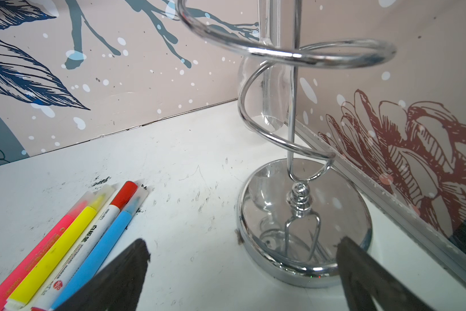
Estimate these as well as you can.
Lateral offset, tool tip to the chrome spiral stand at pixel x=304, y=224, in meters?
right 0.066 meters
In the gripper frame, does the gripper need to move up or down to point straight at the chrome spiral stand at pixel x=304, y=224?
down
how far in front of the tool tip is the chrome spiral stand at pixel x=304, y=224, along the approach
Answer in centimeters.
~8.2 centimeters
